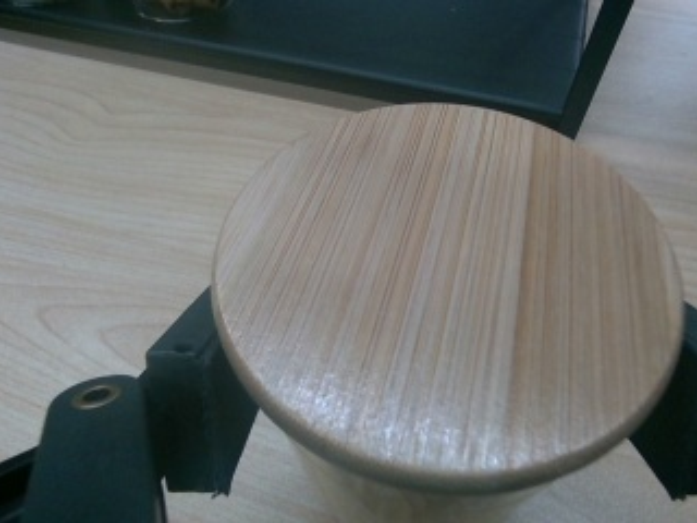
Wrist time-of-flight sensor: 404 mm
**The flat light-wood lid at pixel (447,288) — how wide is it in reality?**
About 69 mm

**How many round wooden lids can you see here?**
There is one round wooden lid.

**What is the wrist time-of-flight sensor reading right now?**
The wrist time-of-flight sensor reads 404 mm.

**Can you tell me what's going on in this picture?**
A round, striped light-wood lid is seen from above between dark gripper parts, over a pale wood-grain surface with part of a dark tray-like object behind it.

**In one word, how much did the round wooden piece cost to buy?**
Unknown

